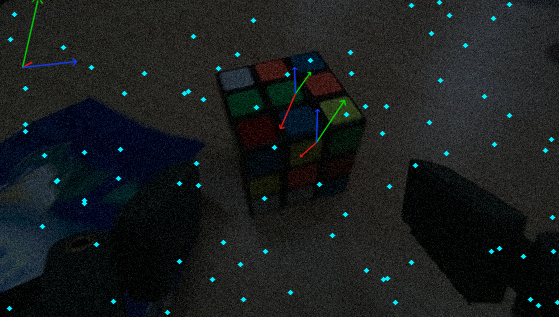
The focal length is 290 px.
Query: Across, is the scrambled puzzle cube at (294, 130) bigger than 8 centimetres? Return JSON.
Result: {"answer": false}
